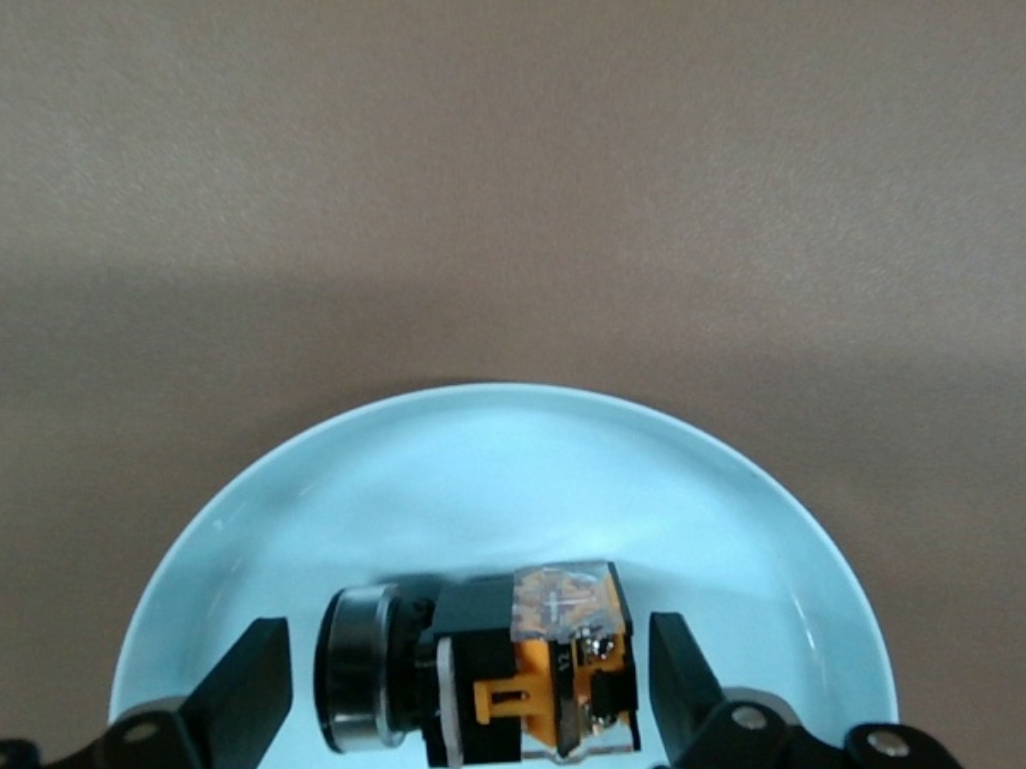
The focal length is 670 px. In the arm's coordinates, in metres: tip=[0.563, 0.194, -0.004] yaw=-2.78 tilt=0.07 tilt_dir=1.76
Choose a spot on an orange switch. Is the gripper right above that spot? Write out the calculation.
Orange switch: pixel (526, 665)
Where the gripper would land: (472, 633)
Error right in the picture ≈ 0.013 m
Error up in the picture ≈ 0.010 m (measured parallel to the ground, though from here the point appears below the landing spot)
Picture right, in the arm's axes = (cos(yaw), sin(yaw)) = (cos(-2.78), sin(-2.78)) = (-0.935, -0.354)
Picture up, in the arm's axes = (-sin(yaw), cos(yaw)) = (0.354, -0.935)
Move = error right × picture right + error up × picture up = 0.013 × (-0.935, -0.354) + 0.010 × (0.354, -0.935) = (-0.009, -0.014) m
Target = tip + move = (0.563, 0.194) + (-0.009, -0.014) = (0.554, 0.180) m
Length of the move = √((-0.009)² + (-0.014)²) = 0.017 m
Lined up (within 0.02 m)? 0.017 < 0.02, so yes
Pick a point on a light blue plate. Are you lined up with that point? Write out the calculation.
Light blue plate: pixel (526, 470)
Where the gripper would land: (472, 633)
Error right in the picture ≈ 0.015 m
Error up in the picture ≈ 0.042 m
Picture right, in the arm's axes = (cos(yaw), sin(yaw)) = (cos(-2.78), sin(-2.78)) = (-0.935, -0.354)
Picture up, in the arm's axes = (-sin(yaw), cos(yaw)) = (0.354, -0.935)
Move = error right × picture right + error up × picture up = 0.015 × (-0.935, -0.354) + 0.042 × (0.354, -0.935) = (0.001, -0.045) m
Target = tip + move = (0.563, 0.194) + (0.001, -0.045) = (0.564, 0.149) m
Length of the move = √(0.001² + (-0.045)²) = 0.045 m
Lined up (within 0.02 m)? 0.045 ≥ 0.02, so no
